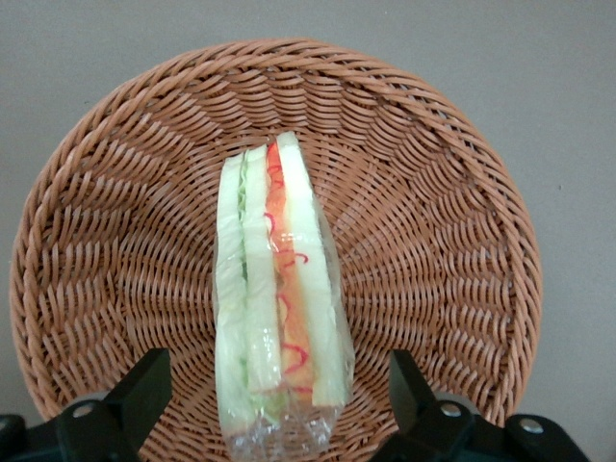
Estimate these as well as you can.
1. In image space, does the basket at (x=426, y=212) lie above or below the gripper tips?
above
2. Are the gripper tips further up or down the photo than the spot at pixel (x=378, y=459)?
up
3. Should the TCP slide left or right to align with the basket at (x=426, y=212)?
right
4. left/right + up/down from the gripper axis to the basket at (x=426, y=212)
88 mm to the right, then 54 mm up
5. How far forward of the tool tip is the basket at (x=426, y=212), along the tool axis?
88 mm
